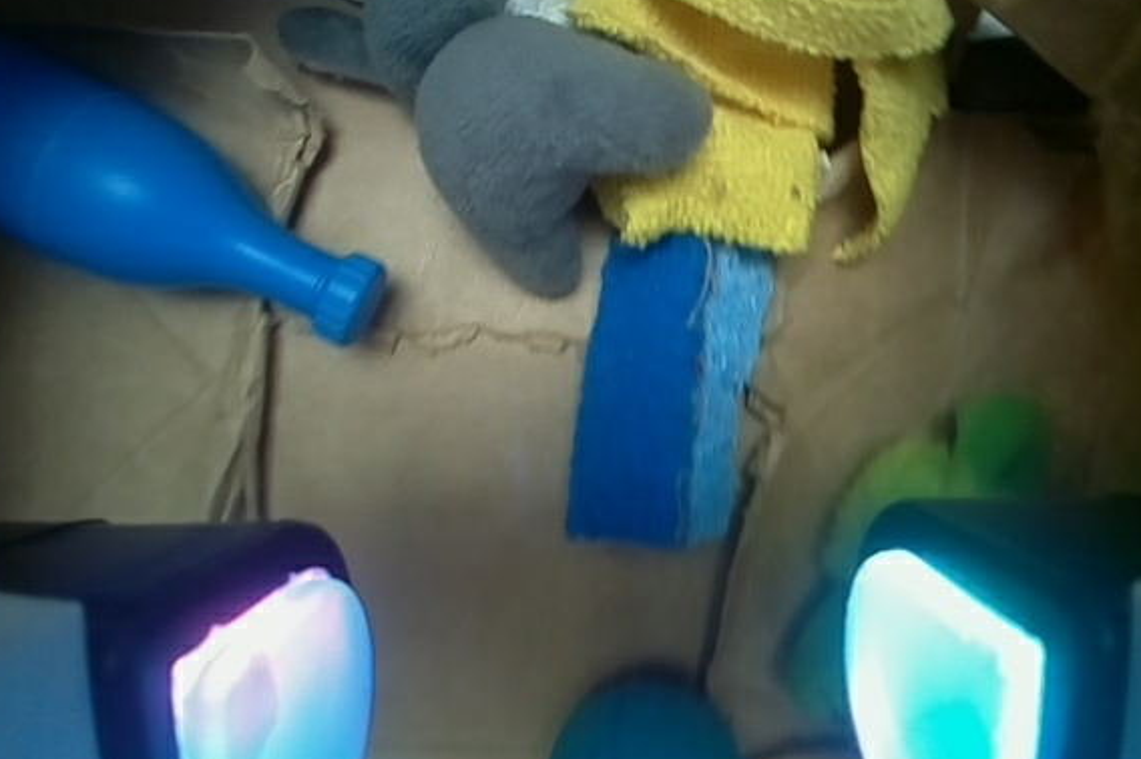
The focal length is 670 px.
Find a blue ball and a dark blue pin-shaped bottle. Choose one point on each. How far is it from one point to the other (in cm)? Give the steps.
Blue ball: pixel (645, 747), depth ≈ 11.9 cm
Dark blue pin-shaped bottle: pixel (153, 203), depth ≈ 11.1 cm
Gap across the image ≈ 13.1 cm
Depth gap = 11.9 - 11.1 = 0.8 cm
Straight-line distance = √(gap across the image² + depth gap²) = √(13.1² + 0.8²) = 13.1 cm
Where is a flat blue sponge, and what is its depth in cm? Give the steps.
Position in the image: (667, 394)
Edges: (639, 545), (695, 237)
Size in pixels = √((695 - 639)² + (545 - 237)²) = 313 px
Actual size ≈ 5.6 cm
Depth = focal length × actual size / size in pixels = 670 × 5.6 / 313 = 12.0 cm
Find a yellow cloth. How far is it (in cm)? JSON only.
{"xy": [778, 5], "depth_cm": 9.5}
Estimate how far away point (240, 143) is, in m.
0.133
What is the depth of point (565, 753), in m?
0.126
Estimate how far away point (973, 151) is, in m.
0.148
